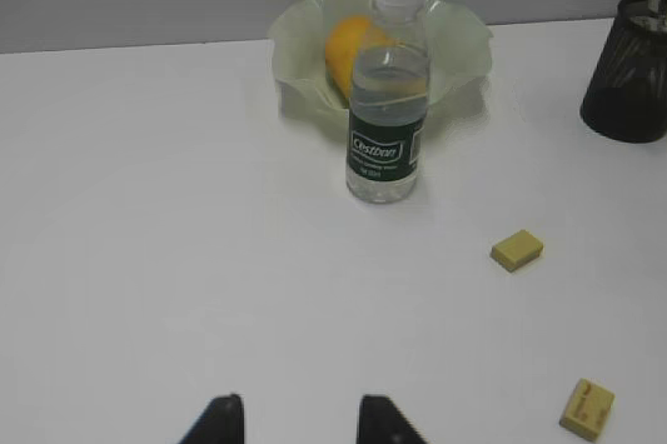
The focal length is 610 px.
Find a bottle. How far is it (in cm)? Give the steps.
Location: (392, 63)
Opposite edges: (350, 97), (427, 102)
Size in the image = √((427 - 350)² + (102 - 97)²) = 77 px
True size ≈ 5.6 cm
Depth = focal length · true size / size in the image = 610 · 5.6 / 77 = 44.4 cm
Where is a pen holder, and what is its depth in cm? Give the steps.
Location: (637, 90)
Opposite edges: (619, 139), (659, 30)
Size in the image = √((659 - 619)² + (139 - 30)²) = 116 px
True size ≈ 9.7 cm
Depth = focal length · true size / size in the image = 610 · 9.7 / 116 = 51.0 cm
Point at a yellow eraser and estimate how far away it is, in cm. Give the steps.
Location: (590, 404)
Opposite edges: (576, 433), (599, 387)
Size in the image = √((599 - 576)² + (433 - 387)²) = 51 px
True size ≈ 3.2 cm
Depth = focal length · true size / size in the image = 610 · 3.2 / 51 = 38.3 cm
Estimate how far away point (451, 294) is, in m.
0.440
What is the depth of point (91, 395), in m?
0.391
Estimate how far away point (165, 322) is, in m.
0.429
